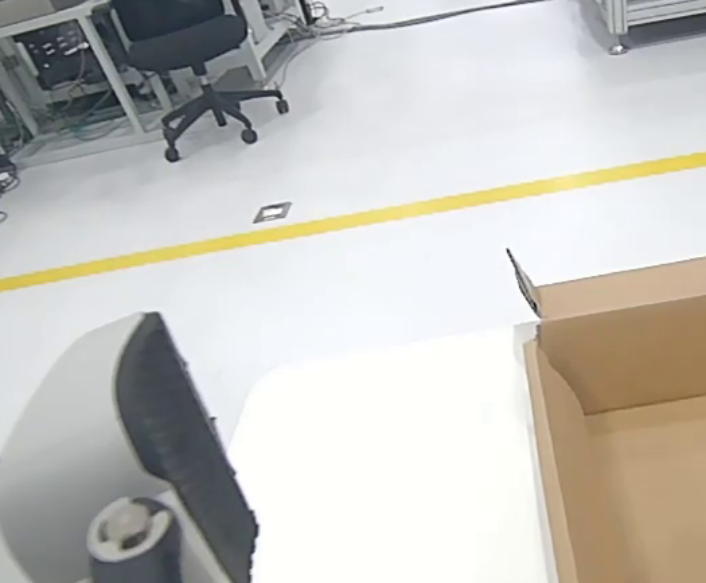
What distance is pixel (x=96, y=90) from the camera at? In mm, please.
4040 mm

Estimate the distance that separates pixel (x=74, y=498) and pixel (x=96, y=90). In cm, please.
433.0 cm

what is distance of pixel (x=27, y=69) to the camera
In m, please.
4.067 m

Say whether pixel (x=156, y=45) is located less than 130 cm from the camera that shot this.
no

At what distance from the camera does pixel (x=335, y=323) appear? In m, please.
1.802 m

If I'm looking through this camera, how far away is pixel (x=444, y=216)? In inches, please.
81.5 in

